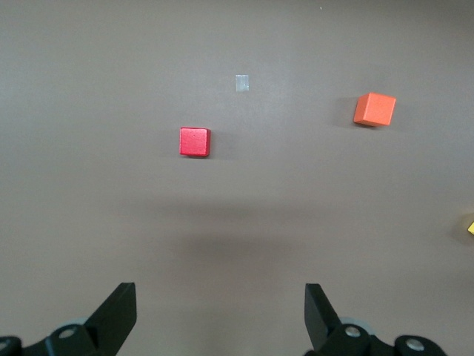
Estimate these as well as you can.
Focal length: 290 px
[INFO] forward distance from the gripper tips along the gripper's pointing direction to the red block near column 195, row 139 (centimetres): 35.6
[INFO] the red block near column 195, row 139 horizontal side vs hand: left
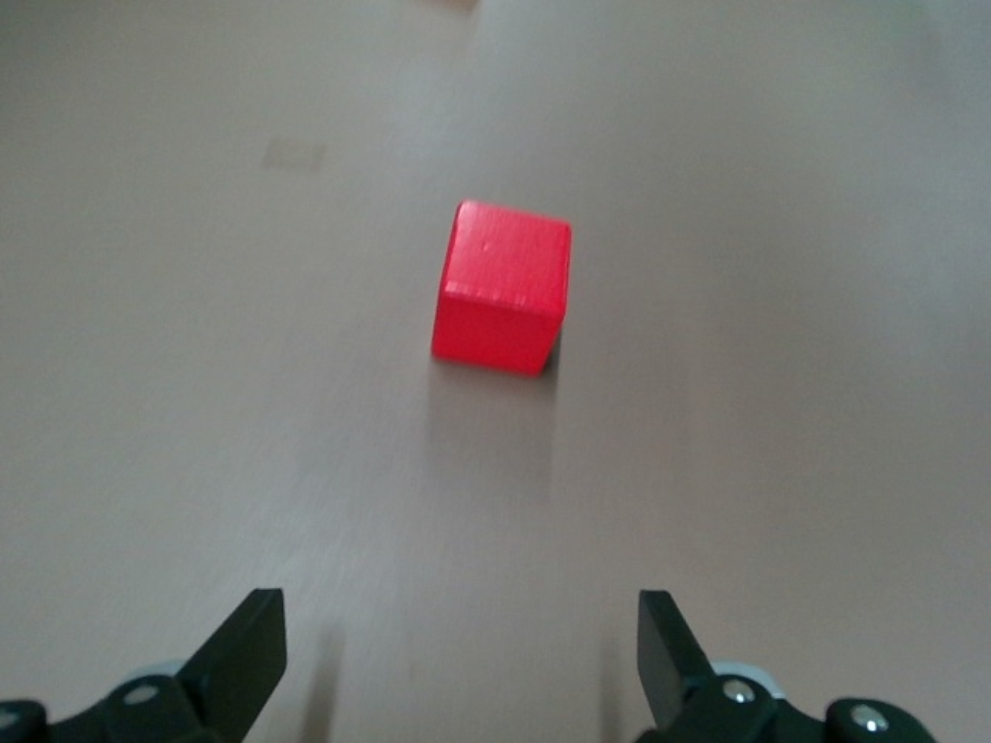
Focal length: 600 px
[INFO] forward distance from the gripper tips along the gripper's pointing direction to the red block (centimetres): 7.4
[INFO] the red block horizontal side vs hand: right
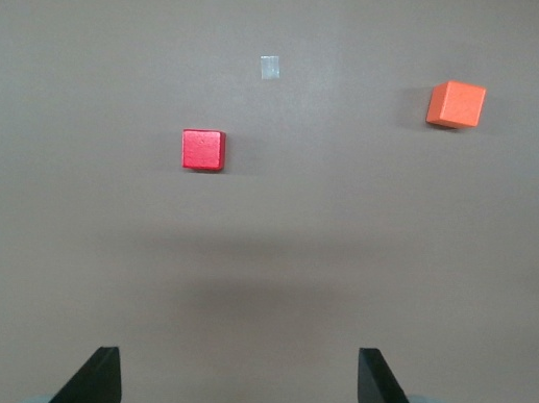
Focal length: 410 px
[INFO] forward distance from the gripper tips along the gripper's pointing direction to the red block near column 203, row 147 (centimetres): 35.7
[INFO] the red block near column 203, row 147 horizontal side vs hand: left
